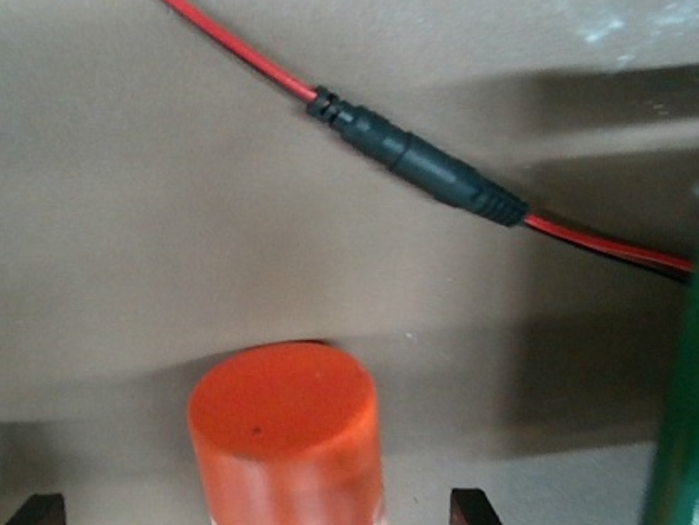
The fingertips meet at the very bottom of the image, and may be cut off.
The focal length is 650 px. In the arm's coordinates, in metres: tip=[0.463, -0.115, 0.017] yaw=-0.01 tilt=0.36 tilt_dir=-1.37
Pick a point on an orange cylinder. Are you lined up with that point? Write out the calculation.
Orange cylinder: at (288, 497)
Where the gripper would land: (261, 506)
Error right in the picture: about 0.006 m
Error up in the picture: about 0.017 m
Picture right, in the arm's axes = (cos(yaw), sin(yaw)) = (cos(-0.01), sin(-0.01)) = (1.000, -0.010)
Picture up, in the arm's axes = (-sin(yaw), cos(yaw)) = (0.010, 1.000)
Move = error right * picture right + error up * picture up = 0.006 * (1.000, -0.010) + 0.017 * (0.010, 1.000) = (0.006, 0.017) m
Goal = tip + move = (0.463, -0.115) + (0.006, 0.017) = (0.469, -0.098) m
Distance to move = sqrt(0.006^2 + 0.017^2) = 0.018 m
Lined up (within 0.02 m)? 0.018 < 0.02, so yes
